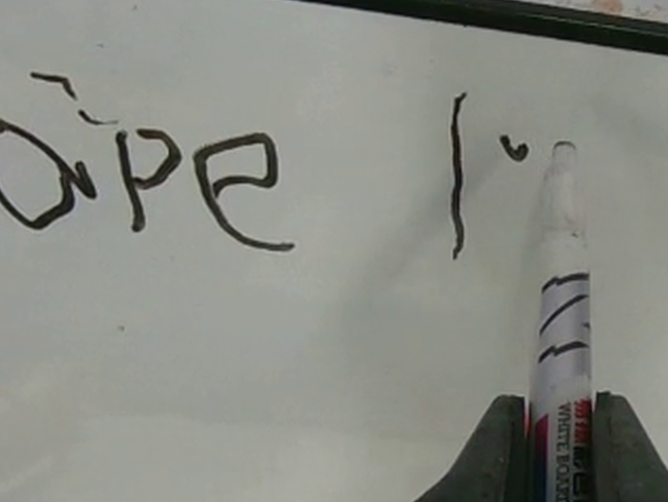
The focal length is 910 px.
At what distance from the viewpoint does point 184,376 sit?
30.1cm

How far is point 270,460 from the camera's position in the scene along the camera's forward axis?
1.067 feet

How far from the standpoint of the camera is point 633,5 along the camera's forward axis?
52.1 cm

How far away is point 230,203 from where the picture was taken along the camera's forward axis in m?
0.247

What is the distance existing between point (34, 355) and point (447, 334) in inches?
5.20

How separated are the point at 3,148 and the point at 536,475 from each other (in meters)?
0.185

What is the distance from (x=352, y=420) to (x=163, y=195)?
0.319 feet

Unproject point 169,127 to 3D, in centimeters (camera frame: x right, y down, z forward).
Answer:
(-3.7, -2.9, 23.5)

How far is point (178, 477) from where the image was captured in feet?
1.129

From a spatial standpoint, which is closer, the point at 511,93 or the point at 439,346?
the point at 511,93

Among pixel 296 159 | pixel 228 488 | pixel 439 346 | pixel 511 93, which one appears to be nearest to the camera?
pixel 511 93

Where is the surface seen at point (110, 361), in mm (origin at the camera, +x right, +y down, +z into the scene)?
(-66, 35, 305)

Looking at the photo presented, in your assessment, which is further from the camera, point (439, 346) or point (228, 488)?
point (228, 488)

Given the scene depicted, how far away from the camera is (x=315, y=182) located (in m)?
0.234

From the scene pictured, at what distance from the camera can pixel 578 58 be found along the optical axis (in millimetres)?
193

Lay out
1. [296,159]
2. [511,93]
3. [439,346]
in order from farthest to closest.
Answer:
[439,346]
[296,159]
[511,93]

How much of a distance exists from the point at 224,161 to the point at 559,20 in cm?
9.1

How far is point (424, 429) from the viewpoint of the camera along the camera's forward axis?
29.4 centimetres

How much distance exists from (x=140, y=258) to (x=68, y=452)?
11.1cm

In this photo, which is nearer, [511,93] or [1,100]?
[511,93]

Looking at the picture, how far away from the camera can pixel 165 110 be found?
0.761 feet

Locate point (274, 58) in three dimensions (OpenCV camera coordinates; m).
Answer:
(-0.012, -0.043, 0.214)

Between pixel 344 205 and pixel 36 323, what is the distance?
0.370 feet
